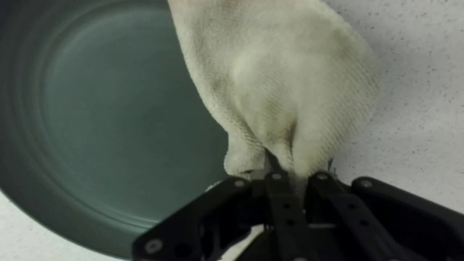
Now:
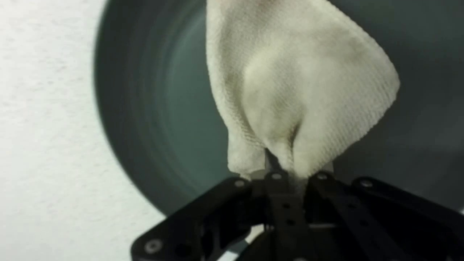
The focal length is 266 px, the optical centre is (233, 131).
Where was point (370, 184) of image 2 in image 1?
on the gripper
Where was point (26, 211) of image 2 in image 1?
out of view
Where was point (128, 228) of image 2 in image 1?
[17, 245]
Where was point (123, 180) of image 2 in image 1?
[1, 198]
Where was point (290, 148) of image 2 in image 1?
moved
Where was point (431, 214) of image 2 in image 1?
on the gripper
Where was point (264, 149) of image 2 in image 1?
moved
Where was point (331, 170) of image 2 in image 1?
on the gripper
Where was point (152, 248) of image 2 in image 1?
on the gripper
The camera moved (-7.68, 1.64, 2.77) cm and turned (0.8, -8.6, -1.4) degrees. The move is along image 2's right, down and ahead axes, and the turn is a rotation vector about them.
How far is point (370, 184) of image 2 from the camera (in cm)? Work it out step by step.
Same point in image 1: it moves with the camera, so can't triangulate
Depth by eye: about 11.8 cm
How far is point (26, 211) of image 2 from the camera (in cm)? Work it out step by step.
Same point in image 1: out of view, so can't triangulate
Depth by eye: about 30.3 cm
